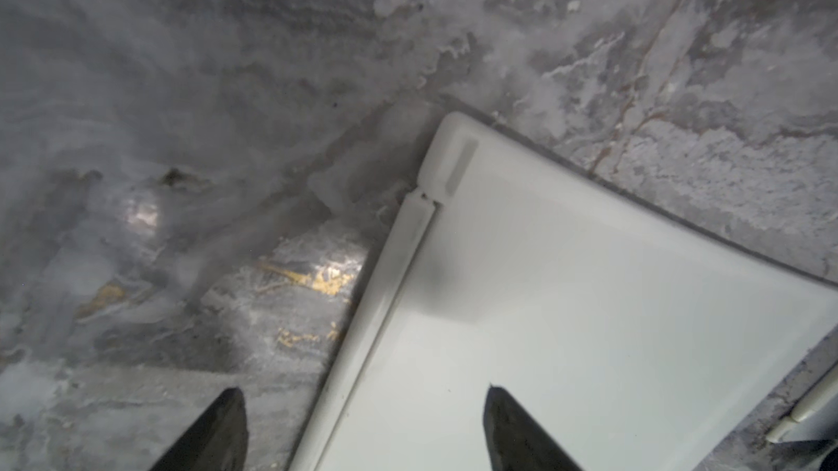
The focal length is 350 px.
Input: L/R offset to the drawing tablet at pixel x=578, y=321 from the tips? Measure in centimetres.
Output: 7.8 centimetres right
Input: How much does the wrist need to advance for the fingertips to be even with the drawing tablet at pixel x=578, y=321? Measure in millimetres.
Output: 38 millimetres
